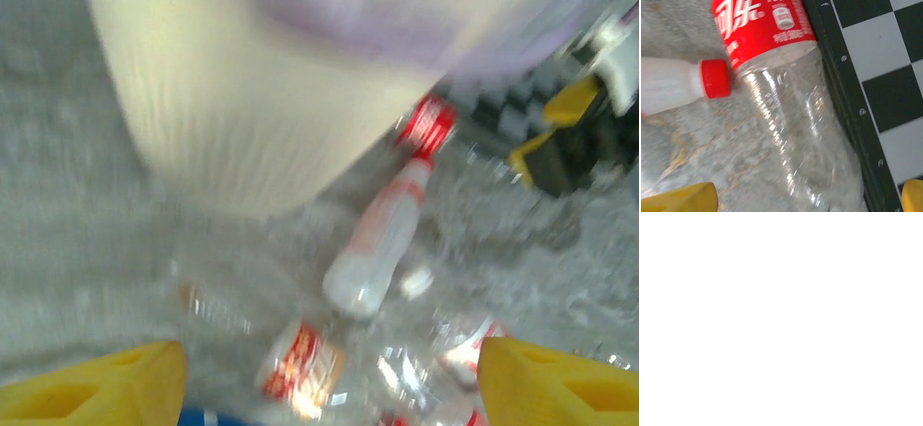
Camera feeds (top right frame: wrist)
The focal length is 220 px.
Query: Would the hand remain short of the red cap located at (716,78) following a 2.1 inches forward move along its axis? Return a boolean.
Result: True
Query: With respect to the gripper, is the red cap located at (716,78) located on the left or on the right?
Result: left
